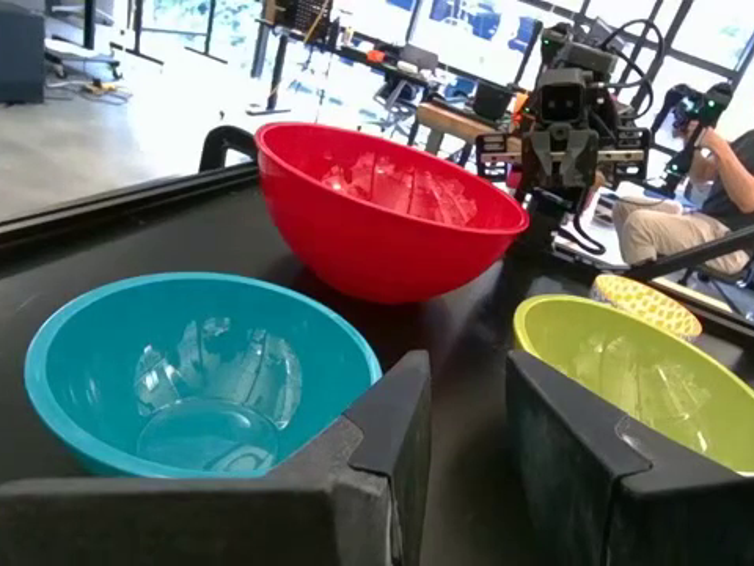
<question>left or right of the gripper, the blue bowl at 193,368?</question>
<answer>left</answer>
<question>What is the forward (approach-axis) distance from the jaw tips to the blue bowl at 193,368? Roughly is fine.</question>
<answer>16 cm</answer>
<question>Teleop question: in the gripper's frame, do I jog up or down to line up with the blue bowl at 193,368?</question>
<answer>down</answer>
